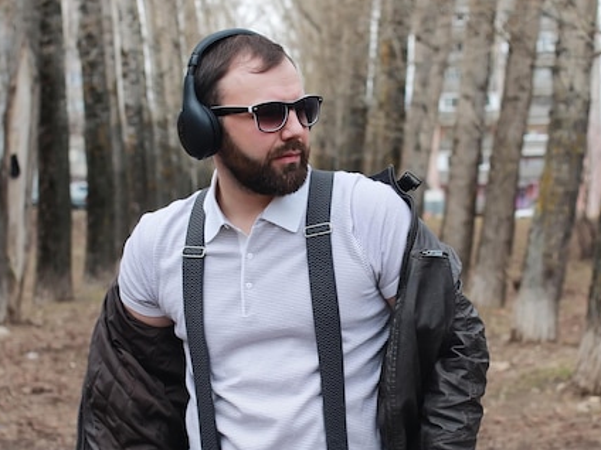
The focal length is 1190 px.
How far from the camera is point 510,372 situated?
37.3 feet

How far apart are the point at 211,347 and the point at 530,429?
20.8ft

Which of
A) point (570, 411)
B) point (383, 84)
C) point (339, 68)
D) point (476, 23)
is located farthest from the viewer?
point (339, 68)

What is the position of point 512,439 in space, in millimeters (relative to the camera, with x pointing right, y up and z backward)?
(1535, -1556, -8577)

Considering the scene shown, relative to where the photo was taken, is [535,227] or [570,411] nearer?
[570,411]

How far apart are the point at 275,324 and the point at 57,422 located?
262 inches

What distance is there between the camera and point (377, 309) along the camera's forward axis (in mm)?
2866

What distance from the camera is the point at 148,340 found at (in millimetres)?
3051

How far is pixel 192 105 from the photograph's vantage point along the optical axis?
2.89 m

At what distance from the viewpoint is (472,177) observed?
18064 mm

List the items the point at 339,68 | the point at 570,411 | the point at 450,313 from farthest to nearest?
the point at 339,68 > the point at 570,411 > the point at 450,313

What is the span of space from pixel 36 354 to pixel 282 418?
972 cm

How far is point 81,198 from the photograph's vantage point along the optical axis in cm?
6383

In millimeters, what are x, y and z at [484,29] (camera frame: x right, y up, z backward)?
(2623, 2806, -16941)

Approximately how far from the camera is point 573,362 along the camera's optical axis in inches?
438

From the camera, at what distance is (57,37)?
56.9 feet

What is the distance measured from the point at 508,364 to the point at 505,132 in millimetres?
5315

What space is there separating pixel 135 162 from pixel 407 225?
2009cm

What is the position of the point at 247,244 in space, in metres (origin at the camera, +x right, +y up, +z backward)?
(-0.13, -0.05, -2.89)

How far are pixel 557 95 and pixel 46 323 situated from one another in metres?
6.85

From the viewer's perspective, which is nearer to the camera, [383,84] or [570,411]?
[570,411]

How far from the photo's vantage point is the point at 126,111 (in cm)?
2207
